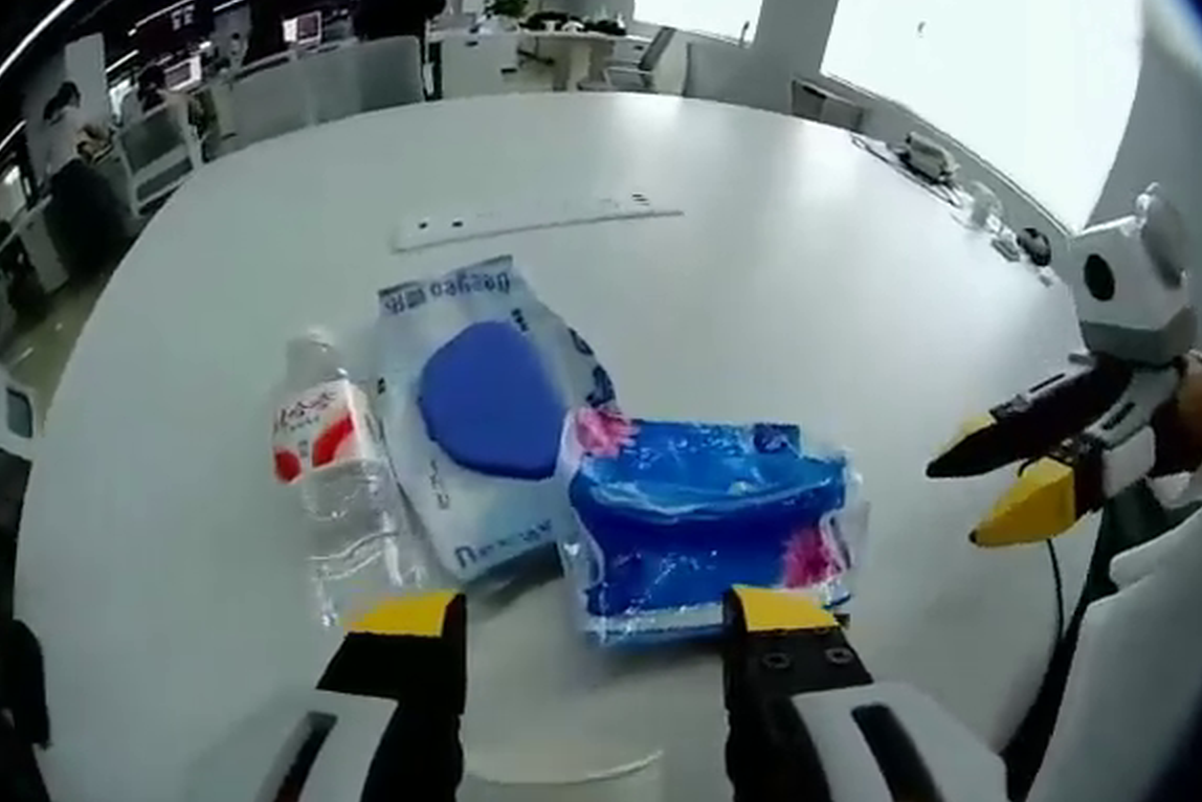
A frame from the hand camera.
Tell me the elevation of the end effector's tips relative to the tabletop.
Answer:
About 7.4 cm
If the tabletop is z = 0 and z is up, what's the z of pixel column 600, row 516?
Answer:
About 5.2 cm
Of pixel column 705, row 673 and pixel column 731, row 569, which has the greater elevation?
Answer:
Pixel column 731, row 569
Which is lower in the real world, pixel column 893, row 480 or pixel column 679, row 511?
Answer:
Pixel column 893, row 480
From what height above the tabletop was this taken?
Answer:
About 20.1 cm
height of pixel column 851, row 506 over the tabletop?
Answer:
About 4.8 cm
